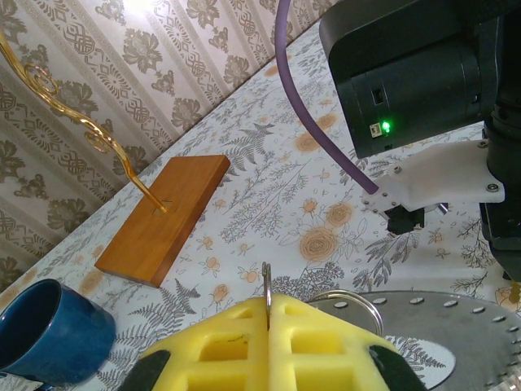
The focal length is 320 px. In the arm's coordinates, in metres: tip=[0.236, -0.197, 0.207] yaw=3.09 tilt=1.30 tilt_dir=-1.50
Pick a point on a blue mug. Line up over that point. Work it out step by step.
Blue mug: at (57, 334)
Spot straight below the gripper: below the picture
Error right in the picture: about -0.262 m
Error up in the picture: about 0.082 m
Picture right, in the arm's axes = (cos(yaw), sin(yaw)) = (cos(3.09), sin(3.09)) = (-0.999, 0.052)
Picture up, in the arm's axes = (-sin(yaw), cos(yaw)) = (-0.052, -0.999)
Move = error right * picture right + error up * picture up = -0.262 * (-0.999, 0.052) + 0.082 * (-0.052, -0.999) = (0.257, -0.096) m
New position = tip + move = (0.236, -0.197) + (0.257, -0.096) = (0.493, -0.293) m
Length of the move = sqrt(0.257^2 + (-0.096)^2) = 0.274 m
Lined up before the move (within 0.02 m)? 0.274 >= 0.02, so no
